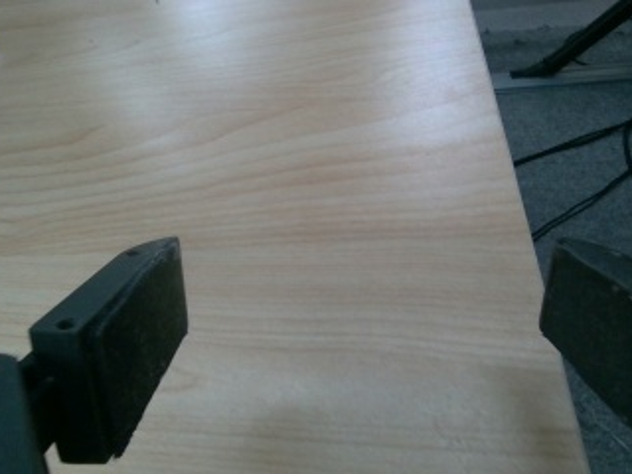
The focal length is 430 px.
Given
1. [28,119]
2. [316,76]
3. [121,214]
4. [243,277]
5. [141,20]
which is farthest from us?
[141,20]

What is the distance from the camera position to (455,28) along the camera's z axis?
22.9 cm

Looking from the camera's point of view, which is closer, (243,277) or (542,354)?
(542,354)

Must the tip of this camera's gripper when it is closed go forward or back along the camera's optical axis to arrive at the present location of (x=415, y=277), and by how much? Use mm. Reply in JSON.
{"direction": "forward", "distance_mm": 27}

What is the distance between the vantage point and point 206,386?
0.426 ft

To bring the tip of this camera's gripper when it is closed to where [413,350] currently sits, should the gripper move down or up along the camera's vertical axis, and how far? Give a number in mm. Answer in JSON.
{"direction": "down", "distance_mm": 27}

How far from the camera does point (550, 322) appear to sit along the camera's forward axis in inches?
3.58

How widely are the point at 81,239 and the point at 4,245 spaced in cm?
3.7

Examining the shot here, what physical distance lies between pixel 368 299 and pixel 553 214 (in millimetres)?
945

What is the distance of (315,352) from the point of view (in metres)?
0.130

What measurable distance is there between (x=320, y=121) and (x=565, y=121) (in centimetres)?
113.5

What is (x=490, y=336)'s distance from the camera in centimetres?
12.3

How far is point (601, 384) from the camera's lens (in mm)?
77

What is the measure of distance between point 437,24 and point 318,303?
0.591 ft

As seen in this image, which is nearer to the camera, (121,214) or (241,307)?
(241,307)

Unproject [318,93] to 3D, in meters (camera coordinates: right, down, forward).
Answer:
(0.002, -0.071, 0.214)

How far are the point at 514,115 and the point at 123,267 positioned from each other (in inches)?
49.50

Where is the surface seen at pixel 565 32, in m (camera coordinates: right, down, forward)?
(0.799, -0.653, 1.337)

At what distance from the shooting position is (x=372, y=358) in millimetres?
125

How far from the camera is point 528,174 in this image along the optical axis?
1.013m

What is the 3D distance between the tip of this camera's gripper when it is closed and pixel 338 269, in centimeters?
3.5

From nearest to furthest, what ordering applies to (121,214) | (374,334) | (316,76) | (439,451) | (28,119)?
(439,451) < (374,334) < (121,214) < (316,76) < (28,119)

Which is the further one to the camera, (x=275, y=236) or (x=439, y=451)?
(x=275, y=236)

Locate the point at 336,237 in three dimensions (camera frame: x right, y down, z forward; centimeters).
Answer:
(0.8, 0.0, 15.5)

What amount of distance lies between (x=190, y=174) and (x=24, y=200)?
82 millimetres

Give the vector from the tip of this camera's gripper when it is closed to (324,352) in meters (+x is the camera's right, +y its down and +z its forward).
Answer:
(-0.010, 0.028, 0.017)

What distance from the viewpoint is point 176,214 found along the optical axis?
178mm
